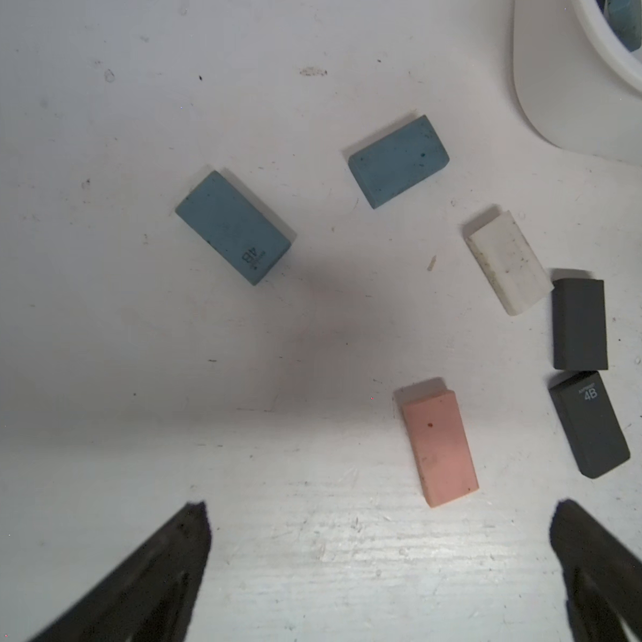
From the fingertips, the distance to the loose pink eraser comes to 0.076 metres.
